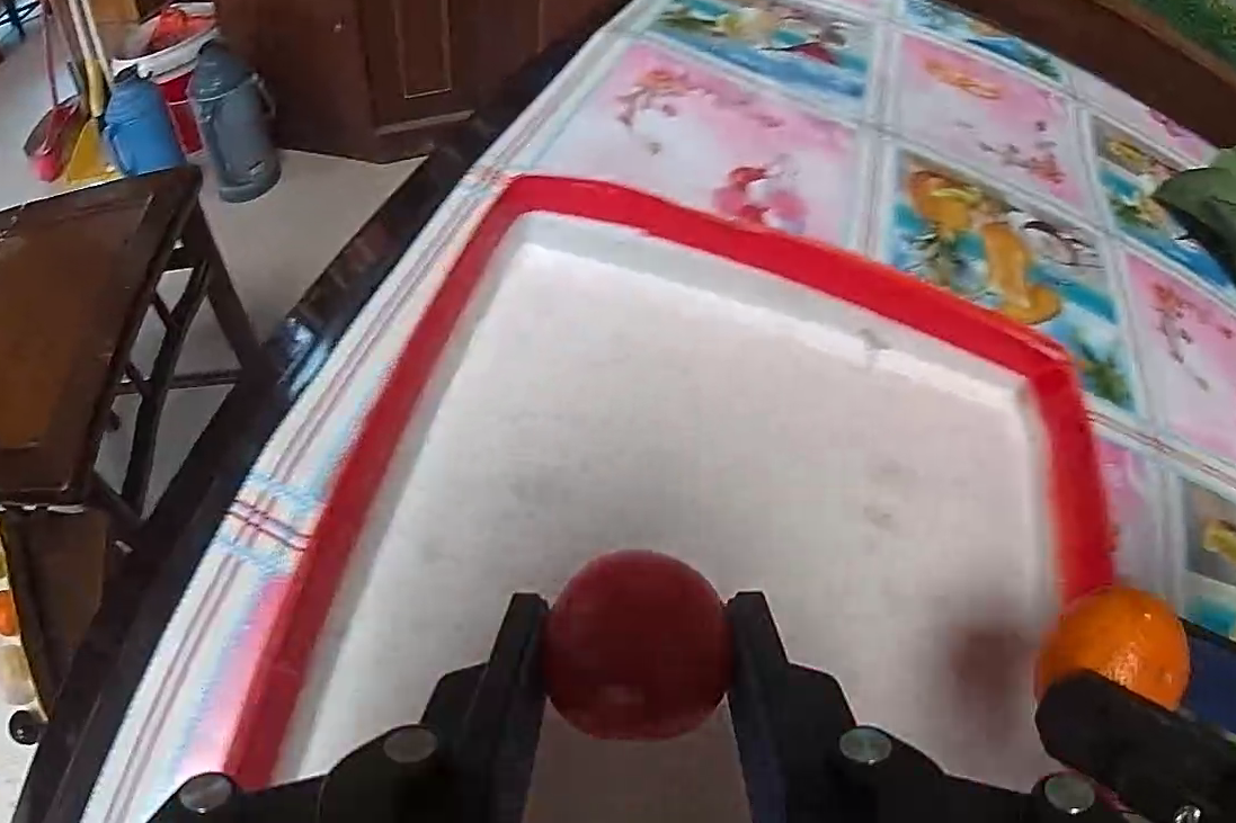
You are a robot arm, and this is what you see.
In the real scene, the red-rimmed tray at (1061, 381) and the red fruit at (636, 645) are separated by 182 mm, point to point.
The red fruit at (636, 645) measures 29 mm across.
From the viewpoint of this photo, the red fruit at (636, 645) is 100 mm away.
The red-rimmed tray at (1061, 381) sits 200 mm from the camera.
